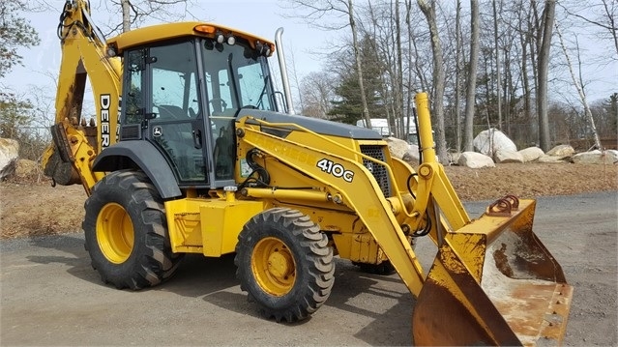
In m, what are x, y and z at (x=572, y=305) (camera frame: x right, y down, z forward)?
(2.34, 1.18, 4.33)

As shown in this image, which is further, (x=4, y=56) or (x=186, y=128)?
(x=4, y=56)

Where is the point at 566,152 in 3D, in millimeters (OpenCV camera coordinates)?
(9095, -752, 17188)

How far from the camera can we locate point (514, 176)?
13.1 m

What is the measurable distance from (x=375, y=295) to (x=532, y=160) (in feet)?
44.4

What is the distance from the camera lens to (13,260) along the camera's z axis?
7195mm

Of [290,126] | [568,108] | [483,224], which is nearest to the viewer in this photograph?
[483,224]

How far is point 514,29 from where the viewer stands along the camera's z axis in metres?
30.3

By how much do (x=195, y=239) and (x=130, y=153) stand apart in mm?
1234

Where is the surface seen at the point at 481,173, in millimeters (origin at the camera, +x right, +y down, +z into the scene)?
(4791, 0, 13531)

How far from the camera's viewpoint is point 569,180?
12867mm

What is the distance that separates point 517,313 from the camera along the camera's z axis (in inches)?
147

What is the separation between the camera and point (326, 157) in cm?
447

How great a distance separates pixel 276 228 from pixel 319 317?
89 centimetres

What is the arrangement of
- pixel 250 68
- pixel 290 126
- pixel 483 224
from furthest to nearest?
pixel 250 68
pixel 290 126
pixel 483 224

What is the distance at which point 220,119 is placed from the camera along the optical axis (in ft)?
16.9

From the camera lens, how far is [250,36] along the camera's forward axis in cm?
559

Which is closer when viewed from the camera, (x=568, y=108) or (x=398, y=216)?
(x=398, y=216)

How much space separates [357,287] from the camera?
204 inches

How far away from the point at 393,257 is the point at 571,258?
331cm

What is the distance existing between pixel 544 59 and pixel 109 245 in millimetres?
18388

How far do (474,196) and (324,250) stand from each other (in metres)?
8.65
